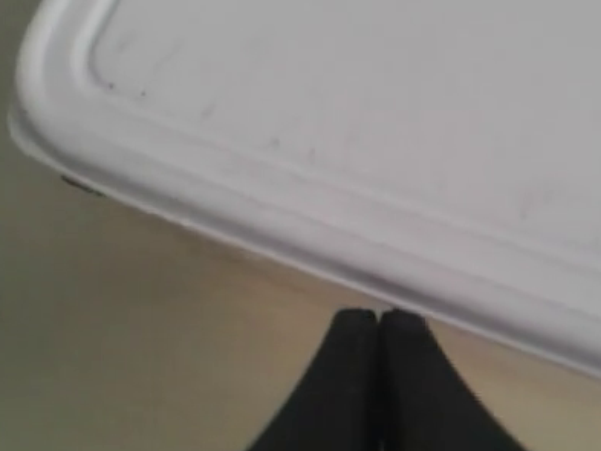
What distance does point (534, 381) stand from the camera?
6.54 inches

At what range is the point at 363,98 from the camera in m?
0.133

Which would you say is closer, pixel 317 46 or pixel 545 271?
pixel 545 271

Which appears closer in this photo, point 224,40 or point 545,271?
point 545,271

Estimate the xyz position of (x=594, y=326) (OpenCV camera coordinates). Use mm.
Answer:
(43, 15, 110)

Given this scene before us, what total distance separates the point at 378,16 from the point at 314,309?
3.05 inches

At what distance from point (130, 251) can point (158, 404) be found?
0.042 meters

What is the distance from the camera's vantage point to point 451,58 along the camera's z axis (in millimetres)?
131

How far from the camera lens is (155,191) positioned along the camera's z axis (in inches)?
5.36

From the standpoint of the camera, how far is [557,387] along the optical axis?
6.48 inches

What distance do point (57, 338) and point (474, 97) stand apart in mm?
131

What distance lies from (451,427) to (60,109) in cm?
9.8

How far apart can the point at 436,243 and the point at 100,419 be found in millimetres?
110

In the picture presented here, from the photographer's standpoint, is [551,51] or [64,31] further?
[64,31]

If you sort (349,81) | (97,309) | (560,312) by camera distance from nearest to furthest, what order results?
(560,312) < (349,81) < (97,309)

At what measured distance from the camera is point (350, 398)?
3.55 inches

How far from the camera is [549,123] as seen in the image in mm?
123

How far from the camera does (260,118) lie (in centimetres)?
13.7

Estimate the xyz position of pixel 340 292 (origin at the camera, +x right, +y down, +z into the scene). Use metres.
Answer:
(0.010, 0.016, 0.187)

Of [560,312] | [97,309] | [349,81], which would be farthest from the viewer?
[97,309]

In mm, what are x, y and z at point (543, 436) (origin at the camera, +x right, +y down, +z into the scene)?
(52, 45, 162)

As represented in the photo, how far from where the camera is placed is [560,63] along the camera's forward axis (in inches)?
4.97
